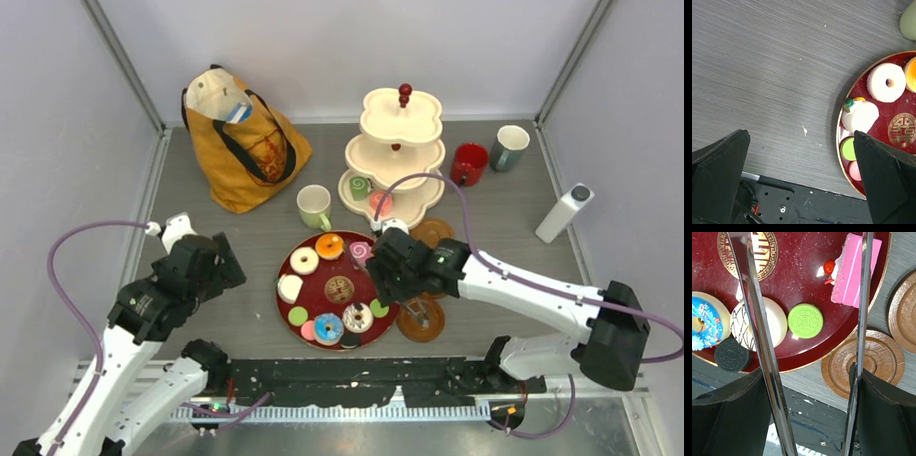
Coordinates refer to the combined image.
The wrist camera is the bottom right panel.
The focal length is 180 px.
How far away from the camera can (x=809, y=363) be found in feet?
0.748

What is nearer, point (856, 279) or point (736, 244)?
point (736, 244)

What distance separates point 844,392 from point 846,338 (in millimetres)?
91

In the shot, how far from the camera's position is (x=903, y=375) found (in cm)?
24.4

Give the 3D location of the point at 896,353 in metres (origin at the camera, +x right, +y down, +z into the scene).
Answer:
(0.117, 0.013, 0.221)

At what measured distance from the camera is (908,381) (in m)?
0.246

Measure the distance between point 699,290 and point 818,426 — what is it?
10.51 inches

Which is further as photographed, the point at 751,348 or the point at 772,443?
the point at 772,443

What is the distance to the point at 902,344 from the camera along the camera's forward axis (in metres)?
0.216

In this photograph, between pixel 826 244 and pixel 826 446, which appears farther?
pixel 826 446

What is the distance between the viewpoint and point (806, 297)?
220 mm

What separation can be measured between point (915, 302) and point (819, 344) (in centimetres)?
12.2

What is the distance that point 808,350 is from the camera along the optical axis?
0.246 metres

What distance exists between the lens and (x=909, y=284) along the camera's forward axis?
0.189 meters

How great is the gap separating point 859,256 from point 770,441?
0.329 meters

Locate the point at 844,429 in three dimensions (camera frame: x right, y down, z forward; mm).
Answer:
(67, 143, 300)

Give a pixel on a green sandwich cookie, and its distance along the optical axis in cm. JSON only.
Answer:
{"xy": [805, 321], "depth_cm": 22.3}

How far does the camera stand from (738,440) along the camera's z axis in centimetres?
7.8

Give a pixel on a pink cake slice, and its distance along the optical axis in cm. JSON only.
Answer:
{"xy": [855, 274], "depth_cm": 17.6}
